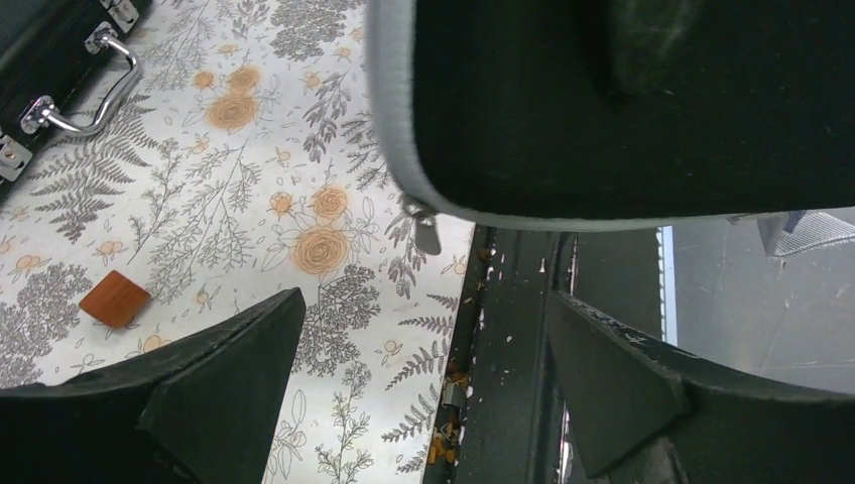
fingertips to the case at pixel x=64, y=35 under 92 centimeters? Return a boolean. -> True
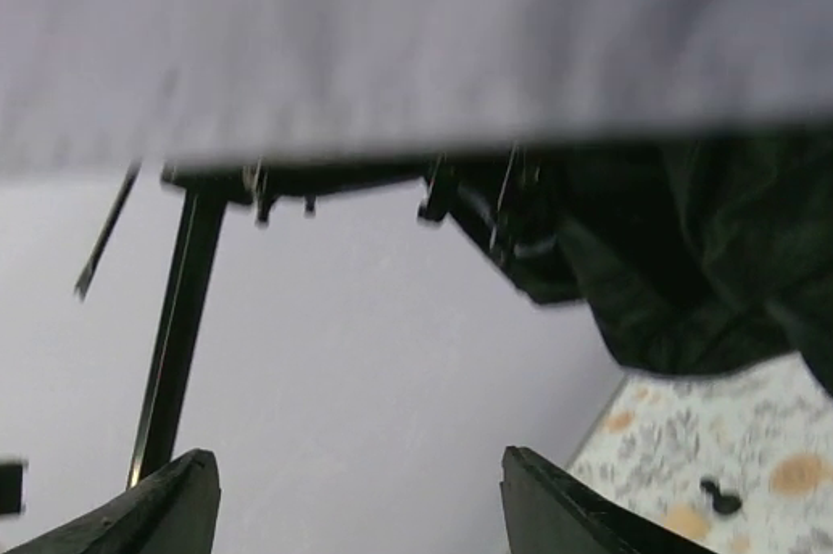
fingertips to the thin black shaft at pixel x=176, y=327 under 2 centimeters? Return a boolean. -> False
